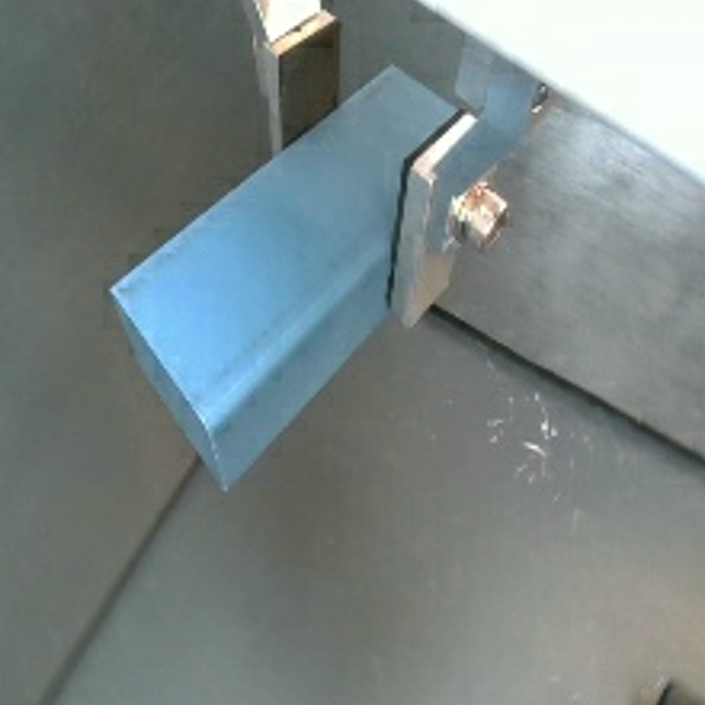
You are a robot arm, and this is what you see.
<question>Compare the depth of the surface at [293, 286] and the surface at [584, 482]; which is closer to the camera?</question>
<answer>the surface at [293, 286]</answer>
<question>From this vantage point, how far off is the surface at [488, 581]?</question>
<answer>approximately 28.2 centimetres</answer>
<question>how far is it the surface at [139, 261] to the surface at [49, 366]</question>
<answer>approximately 6.4 centimetres</answer>
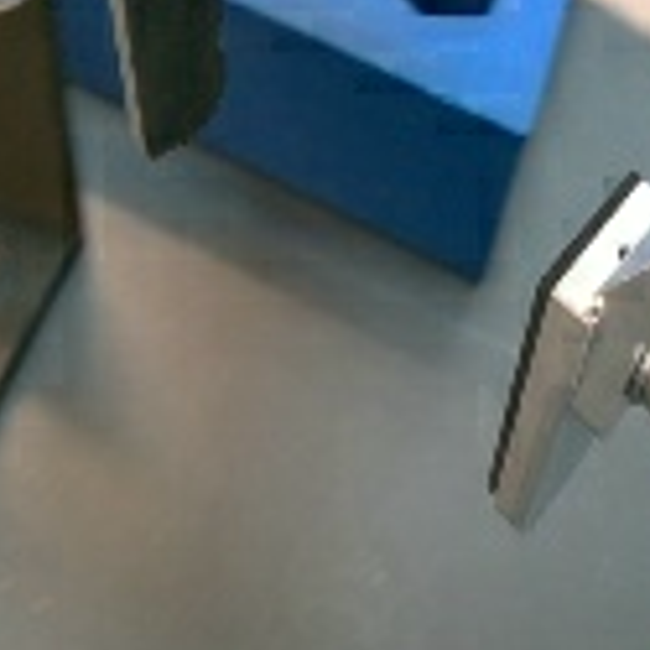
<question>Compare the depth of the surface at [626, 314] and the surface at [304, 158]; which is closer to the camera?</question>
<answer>the surface at [626, 314]</answer>
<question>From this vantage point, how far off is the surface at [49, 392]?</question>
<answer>approximately 24.0 centimetres</answer>
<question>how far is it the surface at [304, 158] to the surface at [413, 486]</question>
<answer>approximately 9.4 centimetres</answer>
